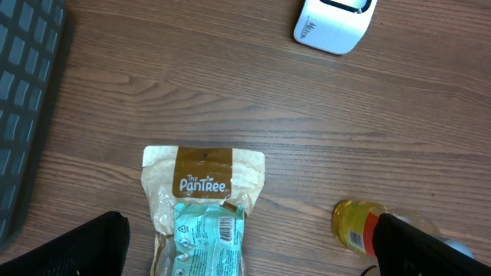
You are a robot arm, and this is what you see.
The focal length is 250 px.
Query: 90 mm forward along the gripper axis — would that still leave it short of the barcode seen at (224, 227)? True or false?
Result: True.
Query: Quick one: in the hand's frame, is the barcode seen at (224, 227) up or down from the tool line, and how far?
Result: Down by 132 mm.
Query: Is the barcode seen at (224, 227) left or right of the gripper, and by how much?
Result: Left by 23 mm.
